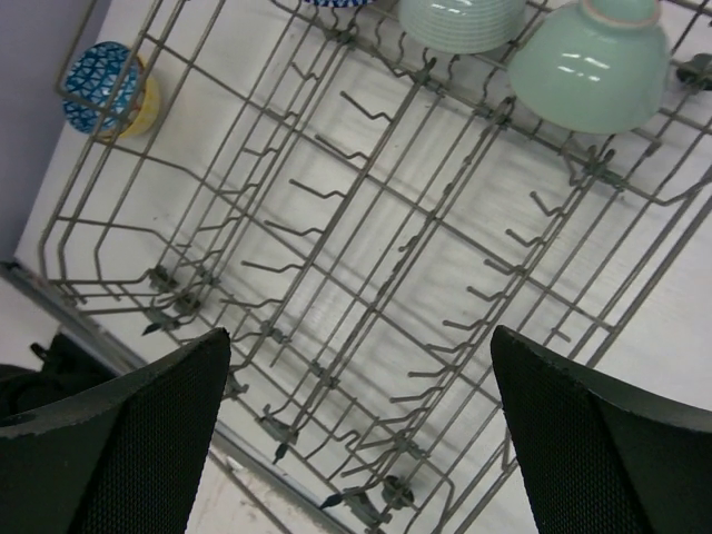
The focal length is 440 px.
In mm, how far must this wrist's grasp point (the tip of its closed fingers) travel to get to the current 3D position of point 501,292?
298

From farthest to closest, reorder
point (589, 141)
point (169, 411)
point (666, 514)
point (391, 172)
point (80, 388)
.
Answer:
point (80, 388)
point (391, 172)
point (589, 141)
point (169, 411)
point (666, 514)

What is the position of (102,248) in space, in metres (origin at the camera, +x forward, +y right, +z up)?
(0.604, -0.365, 0.035)

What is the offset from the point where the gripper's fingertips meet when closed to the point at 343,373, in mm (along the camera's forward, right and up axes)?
(324, -22, -89)

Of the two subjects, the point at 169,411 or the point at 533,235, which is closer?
the point at 169,411

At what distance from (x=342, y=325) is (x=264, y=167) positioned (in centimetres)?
20.8

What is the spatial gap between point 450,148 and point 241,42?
305 mm

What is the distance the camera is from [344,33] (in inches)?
18.53

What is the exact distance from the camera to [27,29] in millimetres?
579

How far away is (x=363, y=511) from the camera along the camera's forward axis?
0.38m

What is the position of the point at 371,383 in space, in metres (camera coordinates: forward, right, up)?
(0.463, 0.006, -0.116)

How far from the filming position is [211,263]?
0.54 m

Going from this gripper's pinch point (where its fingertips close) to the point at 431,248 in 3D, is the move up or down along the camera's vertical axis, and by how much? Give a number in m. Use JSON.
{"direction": "up", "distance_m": 0.043}

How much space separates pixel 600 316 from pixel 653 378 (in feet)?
0.23

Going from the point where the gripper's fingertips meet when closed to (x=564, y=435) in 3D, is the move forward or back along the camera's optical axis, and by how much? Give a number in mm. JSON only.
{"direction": "back", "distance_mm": 52}

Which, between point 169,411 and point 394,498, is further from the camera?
point 394,498

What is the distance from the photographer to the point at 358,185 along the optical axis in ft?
1.51

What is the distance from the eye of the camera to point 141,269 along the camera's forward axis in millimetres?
579

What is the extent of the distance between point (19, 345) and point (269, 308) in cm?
43.5

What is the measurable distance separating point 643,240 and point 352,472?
364 millimetres

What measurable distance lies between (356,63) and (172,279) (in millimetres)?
341

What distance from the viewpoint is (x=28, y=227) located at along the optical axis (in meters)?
0.66

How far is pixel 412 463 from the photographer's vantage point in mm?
446

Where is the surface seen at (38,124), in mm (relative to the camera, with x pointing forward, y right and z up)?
(635, -480, 220)

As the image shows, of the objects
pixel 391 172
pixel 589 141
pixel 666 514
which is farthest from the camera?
pixel 391 172

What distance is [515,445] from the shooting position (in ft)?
0.42
